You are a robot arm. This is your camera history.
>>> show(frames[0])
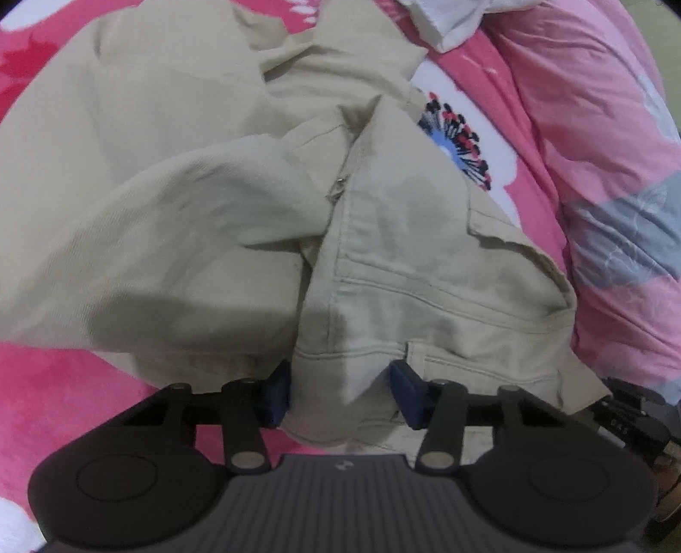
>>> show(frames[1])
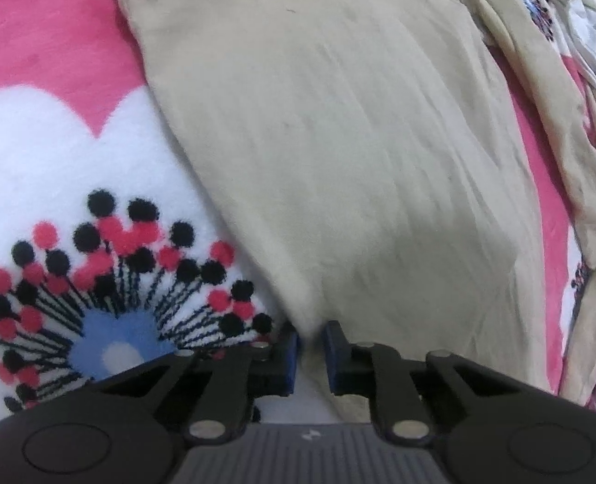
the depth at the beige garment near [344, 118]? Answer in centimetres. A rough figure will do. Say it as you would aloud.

fourteen centimetres

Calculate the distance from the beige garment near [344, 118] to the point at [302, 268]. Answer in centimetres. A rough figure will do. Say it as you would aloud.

seven centimetres

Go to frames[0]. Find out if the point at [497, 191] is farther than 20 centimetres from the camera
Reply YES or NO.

YES

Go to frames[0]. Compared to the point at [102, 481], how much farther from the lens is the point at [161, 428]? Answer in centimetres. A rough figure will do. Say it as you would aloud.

two centimetres

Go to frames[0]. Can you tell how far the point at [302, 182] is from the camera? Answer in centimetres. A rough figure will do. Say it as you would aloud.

twelve centimetres

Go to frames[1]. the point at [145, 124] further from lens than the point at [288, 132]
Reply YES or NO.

NO

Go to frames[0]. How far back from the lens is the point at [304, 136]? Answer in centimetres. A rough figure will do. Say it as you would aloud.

fourteen centimetres

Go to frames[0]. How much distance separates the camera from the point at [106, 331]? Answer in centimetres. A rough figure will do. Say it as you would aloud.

eight centimetres

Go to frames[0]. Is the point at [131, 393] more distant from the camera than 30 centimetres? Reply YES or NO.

NO

